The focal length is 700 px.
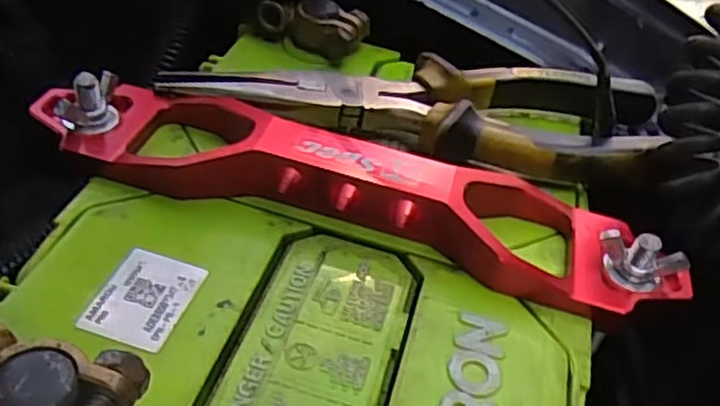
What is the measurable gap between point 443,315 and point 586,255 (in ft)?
0.192

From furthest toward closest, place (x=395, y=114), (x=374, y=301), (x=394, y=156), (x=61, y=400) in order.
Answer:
(x=395, y=114) > (x=394, y=156) > (x=374, y=301) > (x=61, y=400)

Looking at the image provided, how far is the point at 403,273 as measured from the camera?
22.3 cm

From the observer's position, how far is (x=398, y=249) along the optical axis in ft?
0.757

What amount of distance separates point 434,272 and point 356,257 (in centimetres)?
2.5

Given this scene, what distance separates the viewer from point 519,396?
19.3cm

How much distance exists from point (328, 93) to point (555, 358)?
126 mm

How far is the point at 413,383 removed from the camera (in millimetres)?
191

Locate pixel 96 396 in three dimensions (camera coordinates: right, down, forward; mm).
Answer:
(-58, 42, 154)

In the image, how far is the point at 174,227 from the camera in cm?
22.2

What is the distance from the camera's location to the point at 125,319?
7.57 inches

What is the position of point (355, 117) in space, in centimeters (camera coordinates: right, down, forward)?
(-0.2, -3.2, 26.4)

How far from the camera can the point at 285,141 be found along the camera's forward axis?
230 millimetres

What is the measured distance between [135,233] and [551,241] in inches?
5.45

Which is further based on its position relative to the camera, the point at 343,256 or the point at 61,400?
the point at 343,256

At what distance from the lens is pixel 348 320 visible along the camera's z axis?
20.5cm

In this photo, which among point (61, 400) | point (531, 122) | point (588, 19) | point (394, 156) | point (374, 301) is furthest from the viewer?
point (588, 19)

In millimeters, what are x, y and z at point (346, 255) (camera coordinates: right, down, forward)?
(-4, 17, 225)

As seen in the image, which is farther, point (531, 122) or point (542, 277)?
point (531, 122)

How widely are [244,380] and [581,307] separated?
0.105 m

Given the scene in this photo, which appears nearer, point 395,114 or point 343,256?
point 343,256

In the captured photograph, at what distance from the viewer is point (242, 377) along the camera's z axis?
18.5cm

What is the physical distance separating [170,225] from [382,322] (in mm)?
74
